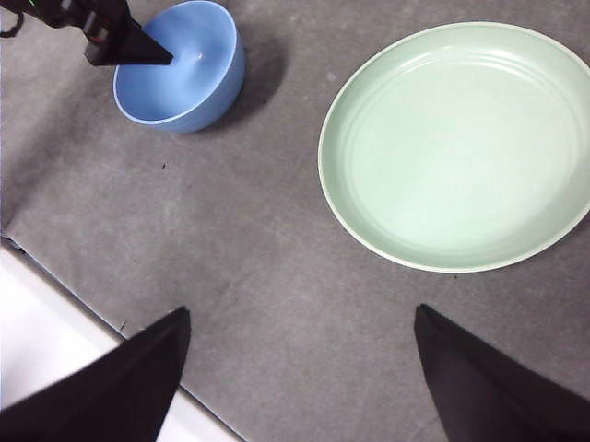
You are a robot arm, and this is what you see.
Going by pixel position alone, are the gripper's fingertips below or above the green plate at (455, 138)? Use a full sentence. In the picture, the gripper's fingertips are below the green plate at (455, 138).
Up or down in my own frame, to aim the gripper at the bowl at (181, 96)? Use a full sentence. In the gripper frame, the vertical direction toward the bowl at (181, 96) is up.
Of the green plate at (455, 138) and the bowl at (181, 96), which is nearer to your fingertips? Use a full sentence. In the comparison of the green plate at (455, 138) and the bowl at (181, 96), the gripper's nearest is the green plate.
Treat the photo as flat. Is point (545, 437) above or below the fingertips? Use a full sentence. In the photo, point (545, 437) is below the fingertips.
